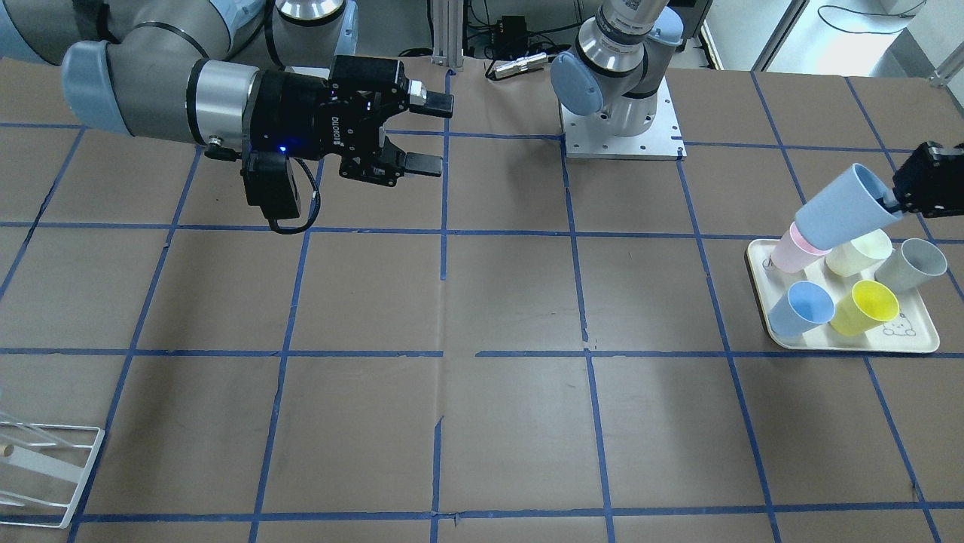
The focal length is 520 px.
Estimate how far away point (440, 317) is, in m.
0.88
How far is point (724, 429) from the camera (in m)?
0.81
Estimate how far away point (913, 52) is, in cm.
242.2
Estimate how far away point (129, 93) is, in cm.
43.5
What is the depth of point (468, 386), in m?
0.83
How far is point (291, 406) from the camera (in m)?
0.80
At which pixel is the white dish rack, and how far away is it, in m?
(17, 456), 0.619 m
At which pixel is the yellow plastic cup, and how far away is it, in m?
(867, 305), 0.883 m
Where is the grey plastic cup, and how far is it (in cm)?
(906, 267), 89.6 cm
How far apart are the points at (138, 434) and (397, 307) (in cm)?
41.9
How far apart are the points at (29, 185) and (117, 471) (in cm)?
60.5
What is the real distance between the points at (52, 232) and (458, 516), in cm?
86.0
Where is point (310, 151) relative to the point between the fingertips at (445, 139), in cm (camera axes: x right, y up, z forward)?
-12.0, -1.9, -3.2
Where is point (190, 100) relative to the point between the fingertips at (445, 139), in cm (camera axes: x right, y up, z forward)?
-21.0, 1.5, -6.5
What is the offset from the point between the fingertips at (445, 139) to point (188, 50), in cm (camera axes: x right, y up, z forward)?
-23.1, 7.2, -3.2
